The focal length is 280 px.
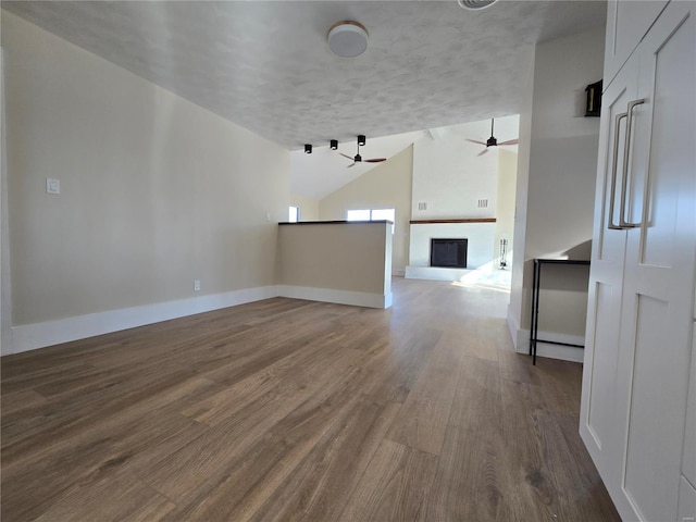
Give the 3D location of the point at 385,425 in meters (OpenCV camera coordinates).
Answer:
(0.17, 0.73, 1.23)

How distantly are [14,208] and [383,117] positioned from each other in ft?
11.1

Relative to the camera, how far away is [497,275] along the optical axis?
6543 millimetres

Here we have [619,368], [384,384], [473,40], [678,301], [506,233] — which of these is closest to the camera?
[678,301]

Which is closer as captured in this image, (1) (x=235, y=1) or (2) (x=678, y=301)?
(2) (x=678, y=301)

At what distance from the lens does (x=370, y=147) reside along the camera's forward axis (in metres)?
7.06

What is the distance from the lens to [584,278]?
201cm

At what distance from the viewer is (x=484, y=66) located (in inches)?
92.0

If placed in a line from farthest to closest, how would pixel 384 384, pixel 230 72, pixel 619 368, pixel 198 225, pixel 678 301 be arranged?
pixel 198 225 → pixel 230 72 → pixel 384 384 → pixel 619 368 → pixel 678 301

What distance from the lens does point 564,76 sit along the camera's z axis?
2023 millimetres

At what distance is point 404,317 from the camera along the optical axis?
3160 mm

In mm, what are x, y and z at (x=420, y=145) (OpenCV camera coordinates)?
(1926, -3085, 7414)

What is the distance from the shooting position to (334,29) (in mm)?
1896

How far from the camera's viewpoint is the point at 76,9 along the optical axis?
181 centimetres

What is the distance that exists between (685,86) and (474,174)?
6919mm

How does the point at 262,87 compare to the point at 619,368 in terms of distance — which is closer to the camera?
the point at 619,368

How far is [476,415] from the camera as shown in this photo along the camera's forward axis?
133 centimetres

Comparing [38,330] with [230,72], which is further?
[230,72]

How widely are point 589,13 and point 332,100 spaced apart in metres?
2.09

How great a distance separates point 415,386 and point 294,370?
0.75 meters

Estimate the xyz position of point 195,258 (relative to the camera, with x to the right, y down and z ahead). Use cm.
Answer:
(-171, -3, 311)

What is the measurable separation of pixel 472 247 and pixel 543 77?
513 cm

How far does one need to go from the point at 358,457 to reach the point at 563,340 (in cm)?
187
